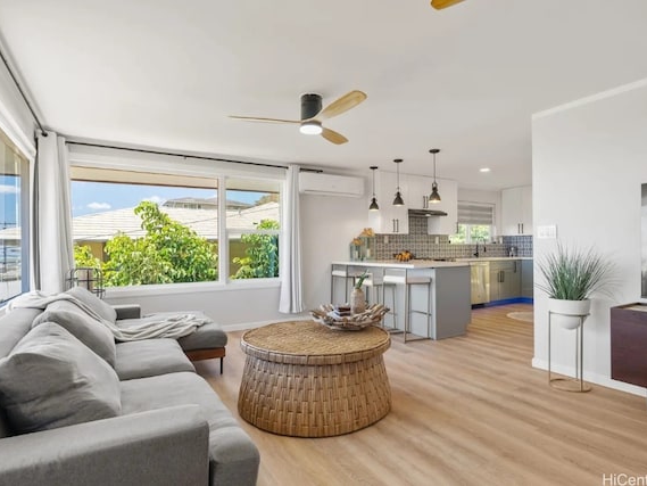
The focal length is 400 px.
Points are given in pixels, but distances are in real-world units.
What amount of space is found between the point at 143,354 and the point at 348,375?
4.52 ft

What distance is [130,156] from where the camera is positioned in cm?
487

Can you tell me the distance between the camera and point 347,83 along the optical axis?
300cm

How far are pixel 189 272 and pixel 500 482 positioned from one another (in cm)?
441

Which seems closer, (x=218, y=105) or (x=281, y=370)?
(x=281, y=370)

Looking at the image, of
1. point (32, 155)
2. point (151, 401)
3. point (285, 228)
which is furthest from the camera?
point (285, 228)

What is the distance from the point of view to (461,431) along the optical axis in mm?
2464

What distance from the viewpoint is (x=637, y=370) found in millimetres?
2651

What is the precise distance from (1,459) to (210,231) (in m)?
4.49

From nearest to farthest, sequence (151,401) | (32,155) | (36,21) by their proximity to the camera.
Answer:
1. (151,401)
2. (36,21)
3. (32,155)

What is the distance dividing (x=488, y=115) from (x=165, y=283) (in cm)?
425

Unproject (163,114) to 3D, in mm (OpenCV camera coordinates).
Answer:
(-1484, -1192, 3737)

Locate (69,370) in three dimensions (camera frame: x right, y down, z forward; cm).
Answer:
(-92, 47, 148)

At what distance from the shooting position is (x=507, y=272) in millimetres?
7913

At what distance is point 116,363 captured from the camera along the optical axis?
2515 mm

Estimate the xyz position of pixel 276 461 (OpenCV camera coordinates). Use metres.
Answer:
(-0.25, 1.18, 2.17)

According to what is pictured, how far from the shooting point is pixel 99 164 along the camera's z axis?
475cm

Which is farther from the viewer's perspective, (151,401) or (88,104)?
(88,104)

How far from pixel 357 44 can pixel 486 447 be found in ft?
8.20

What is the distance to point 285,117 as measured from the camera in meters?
3.83

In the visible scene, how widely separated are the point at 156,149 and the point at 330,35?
3386mm

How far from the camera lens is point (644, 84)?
2.97m
